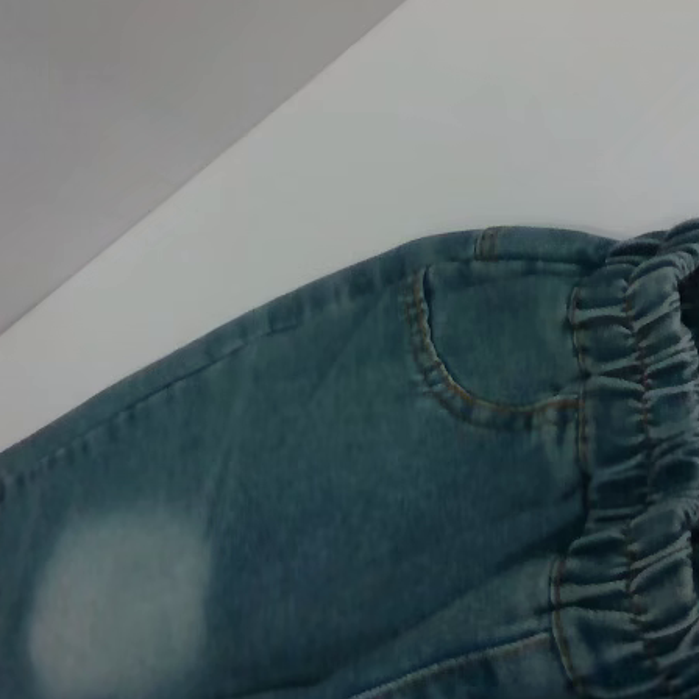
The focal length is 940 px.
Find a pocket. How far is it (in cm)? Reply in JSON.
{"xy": [489, 329], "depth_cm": 36.8}
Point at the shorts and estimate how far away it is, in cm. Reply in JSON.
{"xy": [479, 473], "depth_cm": 35.3}
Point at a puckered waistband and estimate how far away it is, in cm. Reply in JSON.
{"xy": [690, 590], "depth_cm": 26.7}
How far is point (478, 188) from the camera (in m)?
0.406
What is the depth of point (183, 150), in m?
0.545
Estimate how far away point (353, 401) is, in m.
0.414
